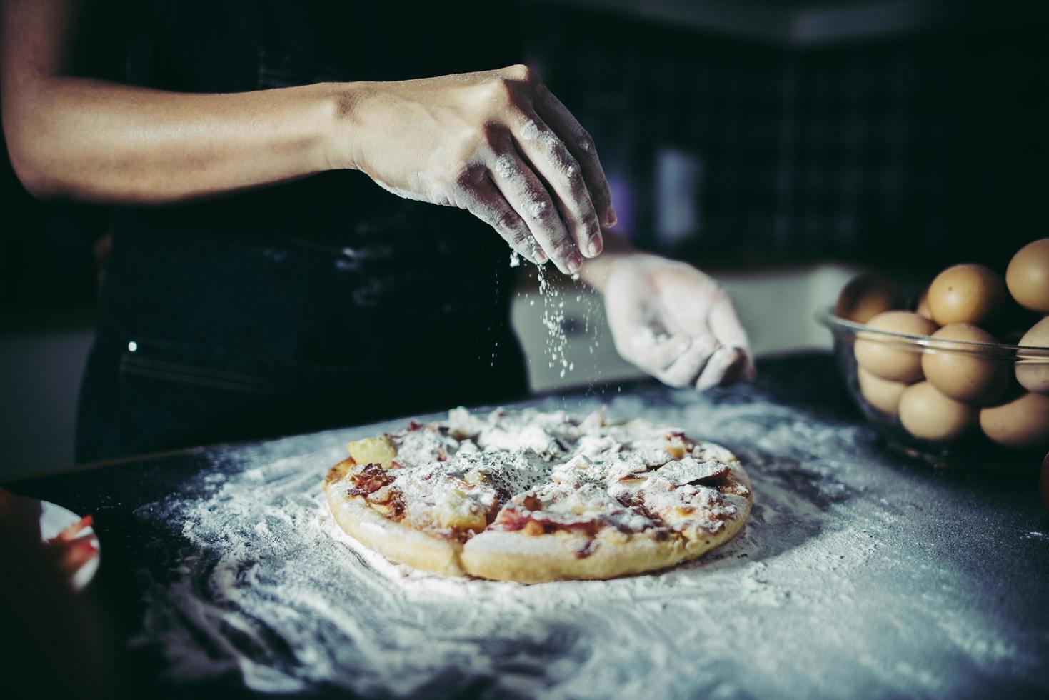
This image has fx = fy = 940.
the round pizza seen at (537, 496) long side = 24.9 centimetres.
the brown egg seen at (890, 348) grasp width = 4.5 centimetres.
the white plate seen at (60, 523) z-depth = 49.5 centimetres.
camera proximity the round pizza seen at (537, 496) vs the brown egg seen at (890, 348) = The round pizza.
